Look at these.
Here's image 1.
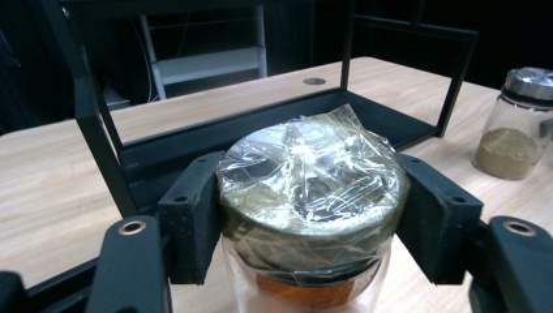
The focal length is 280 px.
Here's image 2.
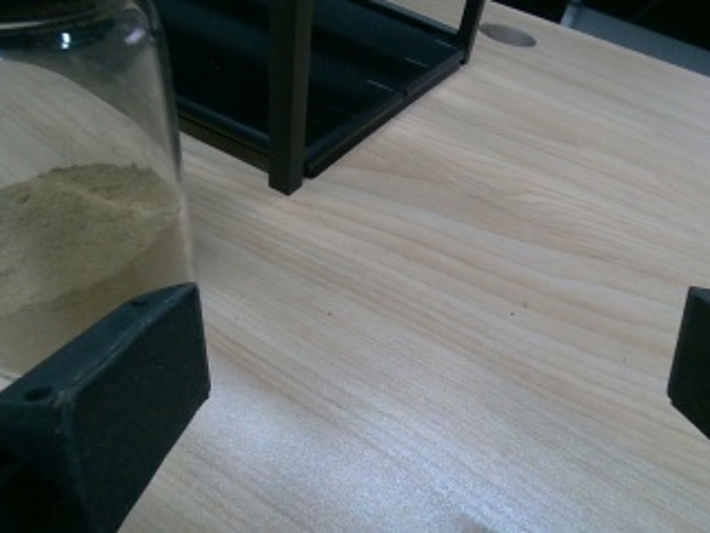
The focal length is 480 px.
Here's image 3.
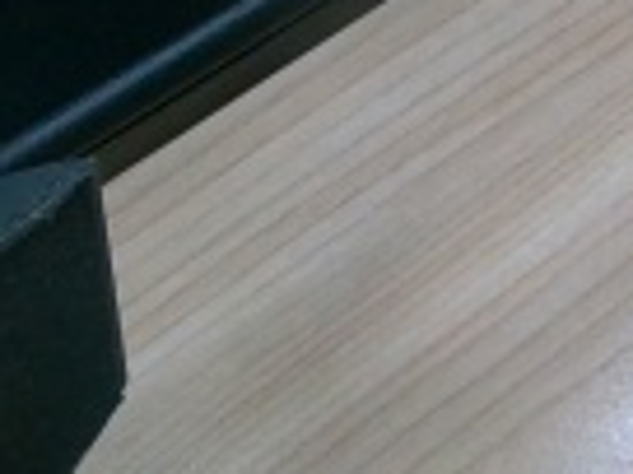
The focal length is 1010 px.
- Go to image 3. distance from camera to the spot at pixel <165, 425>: 0.19 m.
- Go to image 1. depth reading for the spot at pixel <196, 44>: 1.56 m.
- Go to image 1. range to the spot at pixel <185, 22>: 1.48 m.
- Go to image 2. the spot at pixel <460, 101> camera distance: 0.20 m.
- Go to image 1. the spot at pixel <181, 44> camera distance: 1.53 m.
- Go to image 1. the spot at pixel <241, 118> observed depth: 0.38 m.
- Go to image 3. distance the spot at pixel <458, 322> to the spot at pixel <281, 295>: 0.04 m.
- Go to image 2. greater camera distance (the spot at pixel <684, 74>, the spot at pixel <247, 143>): The spot at pixel <684, 74>.
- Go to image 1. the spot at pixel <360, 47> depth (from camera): 1.42 m.
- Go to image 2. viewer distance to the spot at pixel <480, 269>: 0.12 m.
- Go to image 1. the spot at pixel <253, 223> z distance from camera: 0.07 m.
